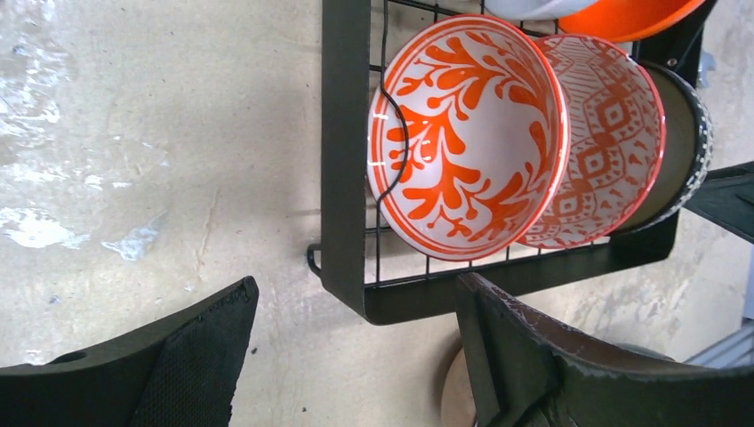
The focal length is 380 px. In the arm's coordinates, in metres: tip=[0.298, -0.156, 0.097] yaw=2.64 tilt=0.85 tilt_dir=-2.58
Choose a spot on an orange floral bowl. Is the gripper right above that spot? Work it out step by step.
Orange floral bowl: at (616, 113)
Where the gripper would land: (296, 245)
Error right in the image ≈ 0.141 m
Error up in the image ≈ 0.074 m
Image right, in the arm's axes = (cos(yaw), sin(yaw)) = (cos(2.64), sin(2.64)) = (-0.877, 0.481)
Image up, in the arm's axes = (-sin(yaw), cos(yaw)) = (-0.481, -0.877)
Move = error right · image right + error up · image up = 0.141 · (-0.877, 0.481) + 0.074 · (-0.481, -0.877) = (-0.159, 0.003) m
New position = tip + move = (0.298, -0.156) + (-0.159, 0.003) = (0.139, -0.153) m
Length of the move = √((-0.159)² + 0.003²) = 0.159 m
Lined up (within 0.02 m)? 0.159 ≥ 0.02, so no
